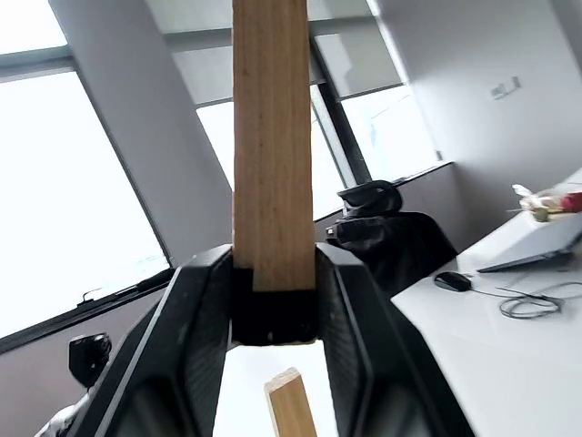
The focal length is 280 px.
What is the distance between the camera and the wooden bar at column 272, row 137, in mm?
93 millimetres
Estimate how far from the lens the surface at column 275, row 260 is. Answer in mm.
89 millimetres
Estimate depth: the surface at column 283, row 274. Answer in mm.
89 millimetres
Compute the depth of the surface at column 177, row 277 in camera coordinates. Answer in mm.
71 millimetres
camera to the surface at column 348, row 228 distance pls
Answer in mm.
1083 millimetres
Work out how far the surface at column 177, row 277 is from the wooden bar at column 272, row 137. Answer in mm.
55 millimetres
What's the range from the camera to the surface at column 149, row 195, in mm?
1401 millimetres
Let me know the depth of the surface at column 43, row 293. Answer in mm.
1308 millimetres
